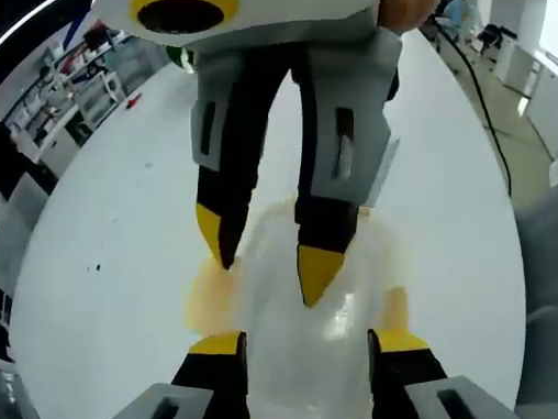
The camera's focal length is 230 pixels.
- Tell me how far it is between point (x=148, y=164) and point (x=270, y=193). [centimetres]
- Approximately 27.4 centimeters
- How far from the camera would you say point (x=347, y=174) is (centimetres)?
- Approximately 8.0 centimeters
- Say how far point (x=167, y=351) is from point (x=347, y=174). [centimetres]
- Approximately 25.5 centimeters
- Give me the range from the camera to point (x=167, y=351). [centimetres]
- Approximately 20.1 centimeters
